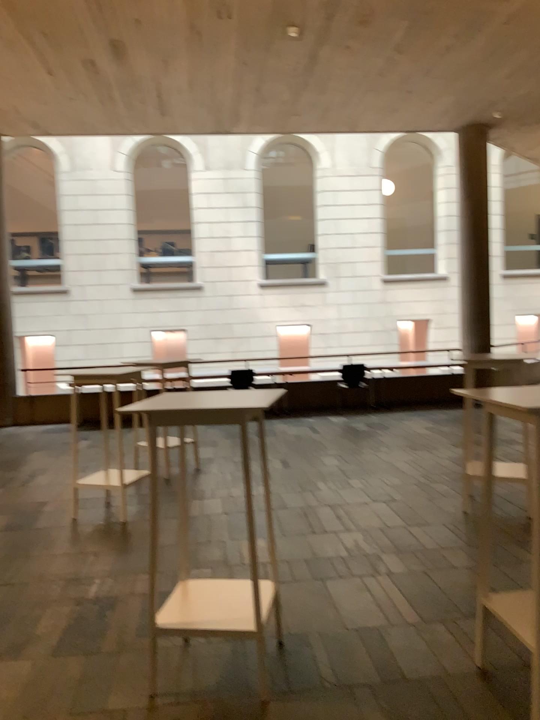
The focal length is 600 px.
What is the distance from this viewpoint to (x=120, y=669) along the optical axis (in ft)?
8.61

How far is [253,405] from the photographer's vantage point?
2438mm

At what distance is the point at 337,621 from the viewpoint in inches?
117

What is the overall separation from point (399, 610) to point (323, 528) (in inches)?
48.8

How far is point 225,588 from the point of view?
107 inches

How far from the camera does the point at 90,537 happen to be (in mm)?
4262

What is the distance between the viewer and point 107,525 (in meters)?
4.48

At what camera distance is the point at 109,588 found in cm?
345

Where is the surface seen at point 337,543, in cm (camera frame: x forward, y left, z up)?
(402, -44, -124)

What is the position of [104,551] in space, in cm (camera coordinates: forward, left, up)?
(400, 111, -129)

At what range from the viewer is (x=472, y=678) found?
97.2 inches

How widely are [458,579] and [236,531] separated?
5.35 ft

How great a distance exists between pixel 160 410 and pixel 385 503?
2.82 meters

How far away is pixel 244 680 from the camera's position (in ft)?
8.18

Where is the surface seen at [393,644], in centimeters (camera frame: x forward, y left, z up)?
(276, -56, -131)
